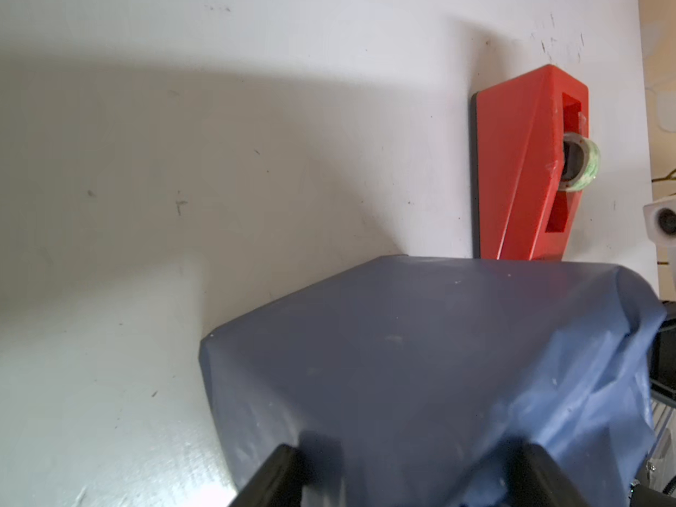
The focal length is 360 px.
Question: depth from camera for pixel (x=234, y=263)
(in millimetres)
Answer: 178 millimetres

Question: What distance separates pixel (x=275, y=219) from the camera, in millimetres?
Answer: 187 millimetres

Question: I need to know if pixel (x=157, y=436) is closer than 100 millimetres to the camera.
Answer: no

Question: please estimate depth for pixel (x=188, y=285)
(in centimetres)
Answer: 16.9 centimetres

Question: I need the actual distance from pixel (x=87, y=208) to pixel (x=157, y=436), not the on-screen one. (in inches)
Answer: 3.4 inches

